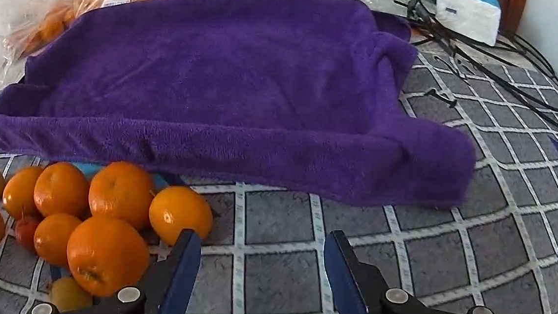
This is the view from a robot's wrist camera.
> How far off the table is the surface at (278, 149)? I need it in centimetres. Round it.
It's 3 cm up.
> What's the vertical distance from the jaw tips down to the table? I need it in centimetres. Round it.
The tips are 2 cm up.
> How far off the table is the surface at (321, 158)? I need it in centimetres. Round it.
It's 3 cm up.
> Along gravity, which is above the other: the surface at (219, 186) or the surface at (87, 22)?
The surface at (87, 22) is higher.
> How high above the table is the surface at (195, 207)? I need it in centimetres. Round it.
Its height is 2 cm.
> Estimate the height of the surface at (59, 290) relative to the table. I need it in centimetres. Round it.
Its height is 2 cm.
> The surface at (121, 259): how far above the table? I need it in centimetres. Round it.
It's 3 cm up.
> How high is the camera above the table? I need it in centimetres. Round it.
It's 15 cm up.
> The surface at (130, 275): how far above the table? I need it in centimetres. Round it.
It's 2 cm up.
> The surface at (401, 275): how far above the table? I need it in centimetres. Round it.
Its height is 0 cm.
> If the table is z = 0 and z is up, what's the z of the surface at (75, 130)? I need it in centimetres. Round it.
Its height is 3 cm.
